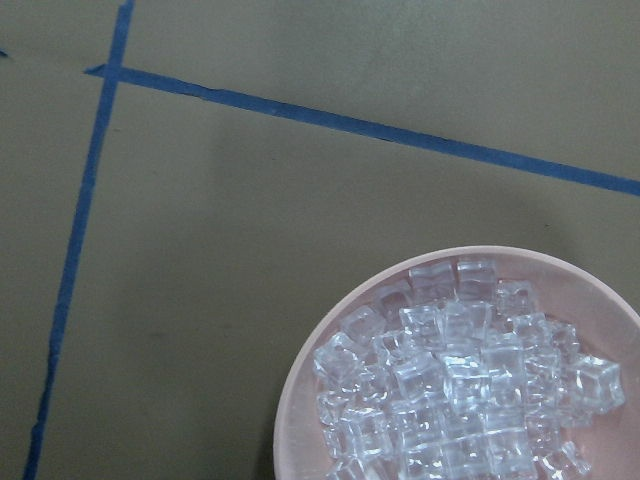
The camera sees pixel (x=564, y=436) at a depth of 27.7 centimeters.
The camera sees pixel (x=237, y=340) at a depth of 32.5 centimeters.
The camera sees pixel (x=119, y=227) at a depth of 32.1 centimeters.
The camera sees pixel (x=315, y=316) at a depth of 32.4 centimeters.
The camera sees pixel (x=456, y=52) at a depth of 31.3 centimeters.
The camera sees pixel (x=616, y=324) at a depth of 23.8 centimeters.
